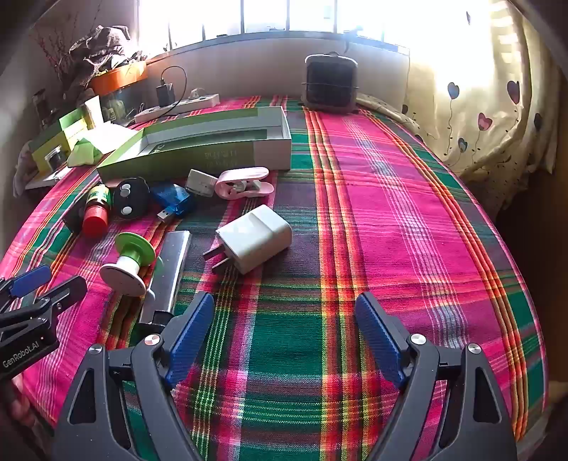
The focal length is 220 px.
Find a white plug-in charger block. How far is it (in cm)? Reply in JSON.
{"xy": [251, 239], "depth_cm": 13.0}
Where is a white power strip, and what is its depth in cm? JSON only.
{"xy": [206, 101], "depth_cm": 45.9}
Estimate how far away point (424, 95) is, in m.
0.417
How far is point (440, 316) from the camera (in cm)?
10.8
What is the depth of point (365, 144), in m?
0.284
